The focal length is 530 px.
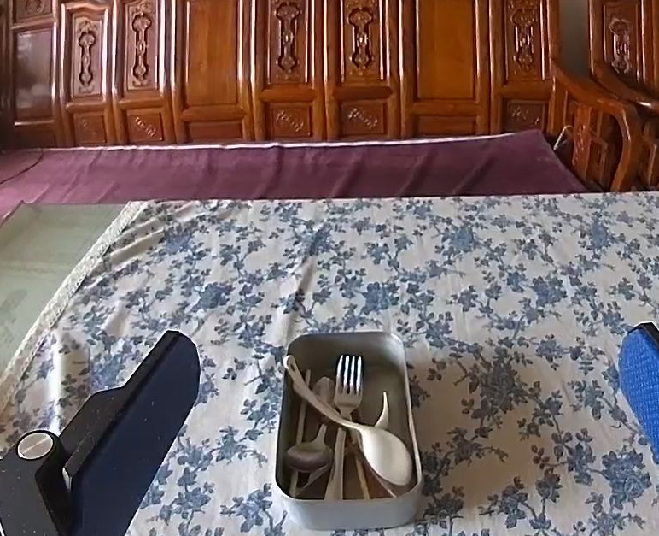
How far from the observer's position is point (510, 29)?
1355 millimetres

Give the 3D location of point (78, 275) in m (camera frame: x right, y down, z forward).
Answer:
(-0.407, 0.025, 0.781)

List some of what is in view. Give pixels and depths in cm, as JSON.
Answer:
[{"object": "carved bench", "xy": [276, 83], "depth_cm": 149.3}]

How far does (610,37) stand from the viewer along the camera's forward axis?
4.336 ft

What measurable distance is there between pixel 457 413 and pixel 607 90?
1027 millimetres

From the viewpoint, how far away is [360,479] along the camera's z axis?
466 millimetres

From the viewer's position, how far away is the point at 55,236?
2.917 feet

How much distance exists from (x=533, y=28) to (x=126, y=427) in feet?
5.194

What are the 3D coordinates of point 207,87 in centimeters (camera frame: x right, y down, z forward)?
(-38.8, -53.8, 152.2)

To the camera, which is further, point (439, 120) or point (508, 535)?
point (439, 120)

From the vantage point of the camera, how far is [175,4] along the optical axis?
144.1 cm

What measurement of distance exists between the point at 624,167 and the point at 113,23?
1.553 m

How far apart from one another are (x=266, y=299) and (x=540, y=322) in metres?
0.362

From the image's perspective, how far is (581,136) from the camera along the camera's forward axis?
1.184m

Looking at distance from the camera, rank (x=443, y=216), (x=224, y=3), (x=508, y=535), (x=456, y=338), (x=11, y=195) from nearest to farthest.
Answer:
1. (x=508, y=535)
2. (x=456, y=338)
3. (x=443, y=216)
4. (x=11, y=195)
5. (x=224, y=3)

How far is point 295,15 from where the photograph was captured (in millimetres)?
1419

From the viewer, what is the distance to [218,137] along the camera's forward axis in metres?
1.572

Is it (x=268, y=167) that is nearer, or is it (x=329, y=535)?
(x=329, y=535)
